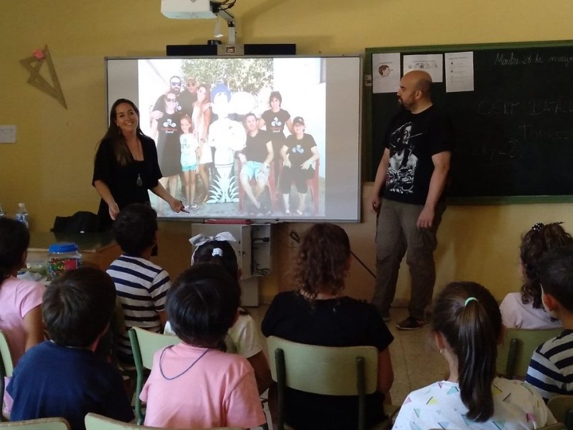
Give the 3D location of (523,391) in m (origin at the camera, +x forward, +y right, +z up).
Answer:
(1.43, 0.52, -0.38)

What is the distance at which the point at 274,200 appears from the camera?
460cm

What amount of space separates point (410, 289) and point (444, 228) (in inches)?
19.6

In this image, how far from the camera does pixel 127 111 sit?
3940mm

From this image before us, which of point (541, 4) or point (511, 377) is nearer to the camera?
point (511, 377)

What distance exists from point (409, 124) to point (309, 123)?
74 cm

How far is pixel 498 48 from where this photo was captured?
4410 mm

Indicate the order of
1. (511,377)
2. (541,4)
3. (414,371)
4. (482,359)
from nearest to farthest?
1. (482,359)
2. (511,377)
3. (414,371)
4. (541,4)

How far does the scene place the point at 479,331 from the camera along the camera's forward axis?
4.52ft

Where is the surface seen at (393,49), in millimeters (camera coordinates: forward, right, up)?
(4490, 732, 1137)

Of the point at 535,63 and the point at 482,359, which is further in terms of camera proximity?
the point at 535,63

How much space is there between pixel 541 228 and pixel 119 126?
256cm

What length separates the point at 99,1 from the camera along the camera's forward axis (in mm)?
4735

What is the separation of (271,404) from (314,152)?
264 centimetres

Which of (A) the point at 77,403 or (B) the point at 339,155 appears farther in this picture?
(B) the point at 339,155

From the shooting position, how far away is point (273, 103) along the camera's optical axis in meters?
4.53

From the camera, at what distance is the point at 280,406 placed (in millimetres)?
1971

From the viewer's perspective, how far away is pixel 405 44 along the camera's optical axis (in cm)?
451

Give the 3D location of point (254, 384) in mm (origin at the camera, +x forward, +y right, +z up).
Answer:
(1537, -77, -401)

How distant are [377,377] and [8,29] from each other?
4.19 meters

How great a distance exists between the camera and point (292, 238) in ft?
15.5

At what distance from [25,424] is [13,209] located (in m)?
4.03

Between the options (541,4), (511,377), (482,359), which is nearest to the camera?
(482,359)
